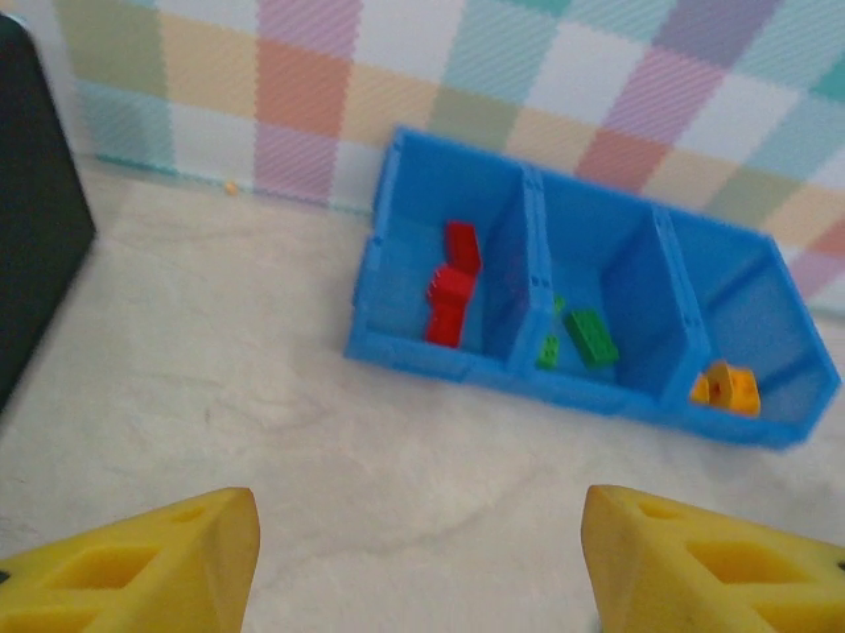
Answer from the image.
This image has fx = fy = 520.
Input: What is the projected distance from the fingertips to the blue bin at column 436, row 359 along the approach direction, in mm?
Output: approximately 326 mm
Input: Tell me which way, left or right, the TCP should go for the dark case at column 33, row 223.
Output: left
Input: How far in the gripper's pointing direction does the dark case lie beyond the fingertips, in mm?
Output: approximately 291 mm
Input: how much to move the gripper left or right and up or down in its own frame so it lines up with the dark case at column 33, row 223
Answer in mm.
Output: left 272 mm; down 27 mm
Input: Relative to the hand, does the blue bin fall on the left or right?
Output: right
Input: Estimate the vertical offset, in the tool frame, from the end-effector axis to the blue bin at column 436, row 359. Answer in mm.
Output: down 160 mm
